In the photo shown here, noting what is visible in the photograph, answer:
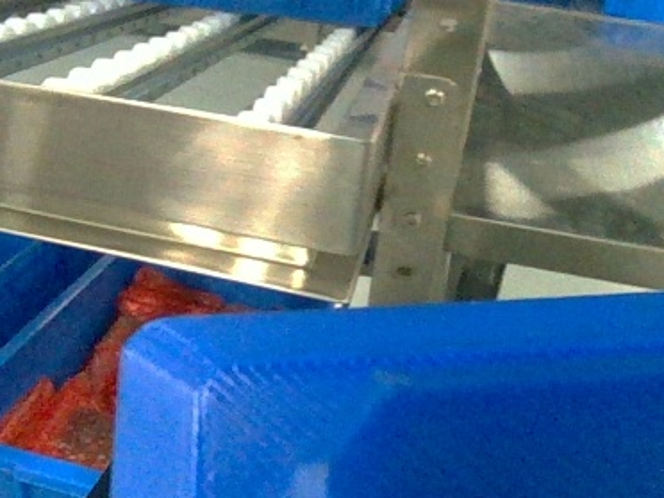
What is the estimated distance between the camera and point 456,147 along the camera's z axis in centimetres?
51.1

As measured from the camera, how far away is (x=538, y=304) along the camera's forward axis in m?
0.094

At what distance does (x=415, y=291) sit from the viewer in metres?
0.590

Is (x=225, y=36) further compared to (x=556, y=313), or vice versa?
(x=225, y=36)

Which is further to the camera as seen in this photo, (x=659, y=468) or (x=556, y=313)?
(x=556, y=313)

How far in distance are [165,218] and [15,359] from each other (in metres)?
0.484

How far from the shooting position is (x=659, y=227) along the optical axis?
60.2 cm

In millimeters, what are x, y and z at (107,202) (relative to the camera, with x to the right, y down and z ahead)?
(-136, -28, 432)

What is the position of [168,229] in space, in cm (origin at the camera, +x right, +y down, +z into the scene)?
(-9.9, -1.2, 43.2)

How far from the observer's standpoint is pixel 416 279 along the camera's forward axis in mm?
583

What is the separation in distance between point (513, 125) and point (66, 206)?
476mm

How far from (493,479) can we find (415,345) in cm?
1.8

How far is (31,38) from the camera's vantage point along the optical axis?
0.688 metres

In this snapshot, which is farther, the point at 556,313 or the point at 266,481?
the point at 556,313

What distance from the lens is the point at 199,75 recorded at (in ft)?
2.413

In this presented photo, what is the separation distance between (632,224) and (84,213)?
0.430m

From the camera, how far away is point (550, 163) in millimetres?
681

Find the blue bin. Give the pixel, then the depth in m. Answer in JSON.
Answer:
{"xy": [54, 438], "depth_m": 0.773}
